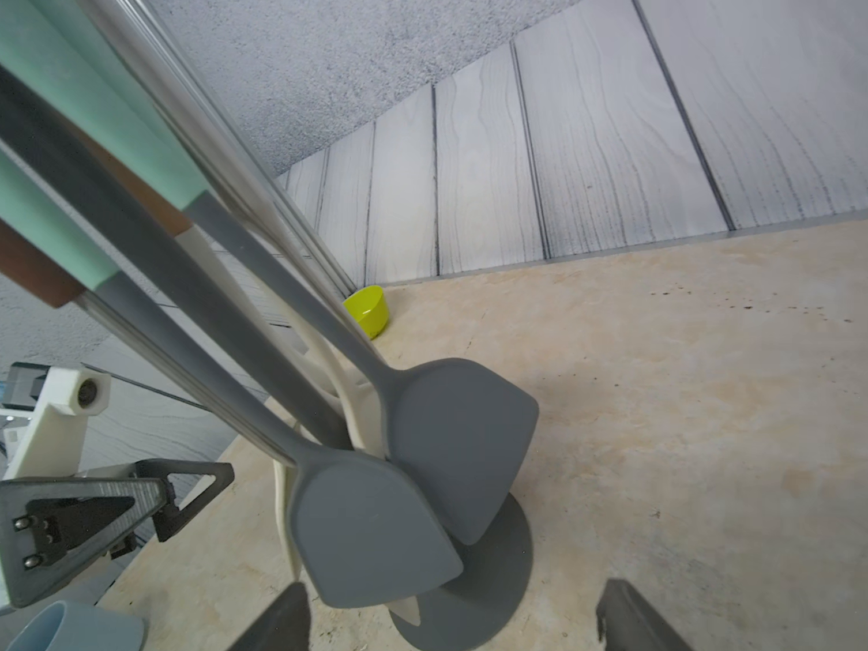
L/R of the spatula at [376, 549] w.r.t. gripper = left
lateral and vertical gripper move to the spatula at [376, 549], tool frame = 4.8 cm to the left / 9.4 cm down
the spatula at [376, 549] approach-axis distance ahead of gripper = 9.0 cm
